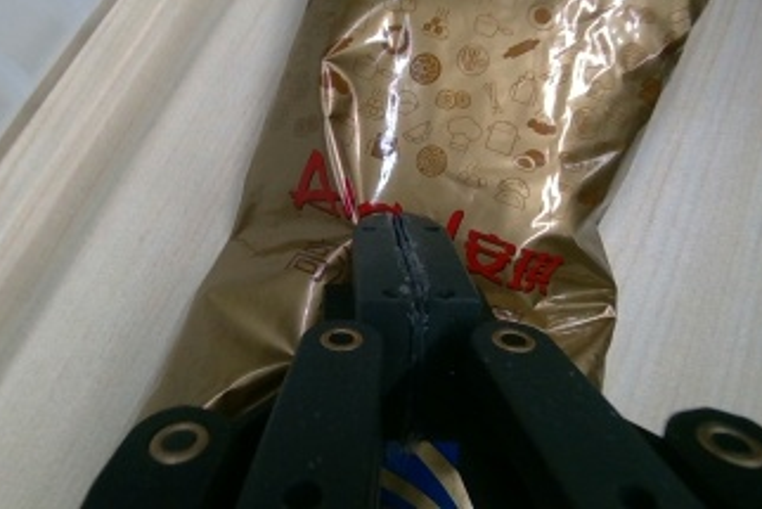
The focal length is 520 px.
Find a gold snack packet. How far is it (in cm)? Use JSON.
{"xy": [483, 53], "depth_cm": 9.6}
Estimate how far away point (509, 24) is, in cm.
9.7
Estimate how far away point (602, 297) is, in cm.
9.5
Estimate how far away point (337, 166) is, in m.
0.095
